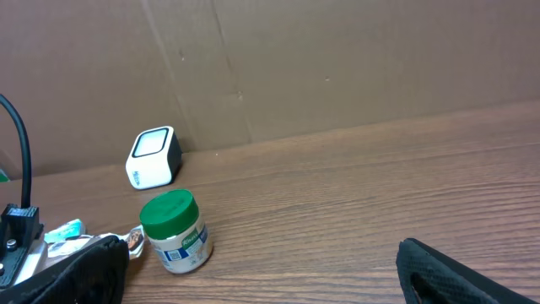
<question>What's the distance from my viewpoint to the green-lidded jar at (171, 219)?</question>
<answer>30.3 cm.</answer>
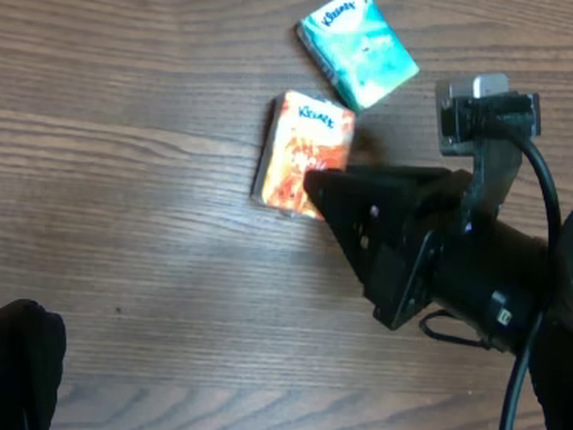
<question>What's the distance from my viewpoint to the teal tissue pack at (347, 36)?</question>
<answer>33.7 cm.</answer>
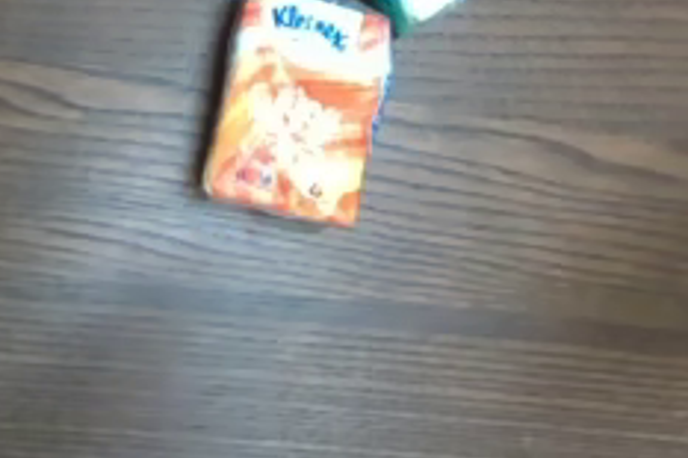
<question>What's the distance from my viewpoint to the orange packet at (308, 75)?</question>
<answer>31.9 cm.</answer>
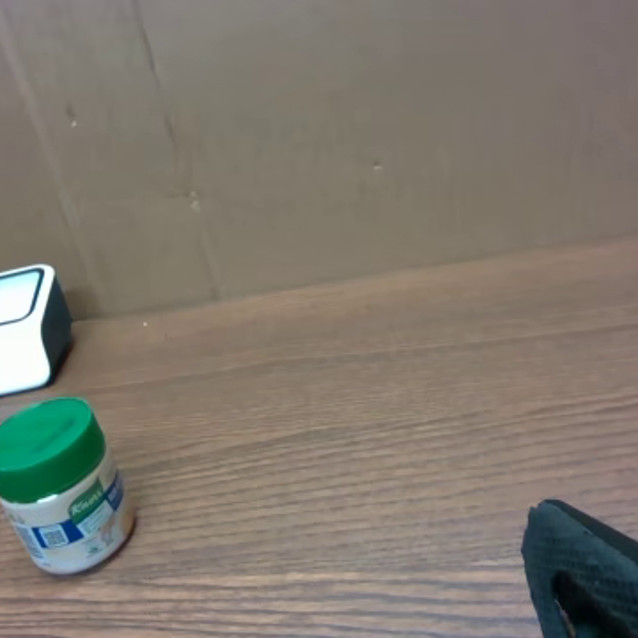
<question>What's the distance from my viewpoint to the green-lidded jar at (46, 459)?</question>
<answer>30.2 cm.</answer>
